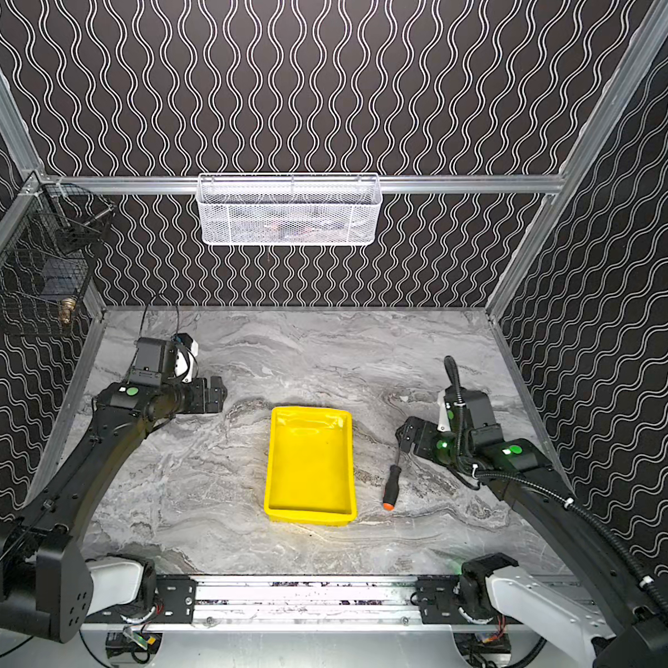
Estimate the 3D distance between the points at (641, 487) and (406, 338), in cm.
58.5
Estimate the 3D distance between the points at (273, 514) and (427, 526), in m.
0.323
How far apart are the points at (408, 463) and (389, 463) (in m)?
0.043
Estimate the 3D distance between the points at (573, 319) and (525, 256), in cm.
24.3
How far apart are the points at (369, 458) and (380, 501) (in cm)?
9.8
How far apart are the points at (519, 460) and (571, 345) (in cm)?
52.6
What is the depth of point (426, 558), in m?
0.813
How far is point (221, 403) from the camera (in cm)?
75.6
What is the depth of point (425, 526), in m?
0.850
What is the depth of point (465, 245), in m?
1.103
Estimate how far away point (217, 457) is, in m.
0.941
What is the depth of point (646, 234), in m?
0.740
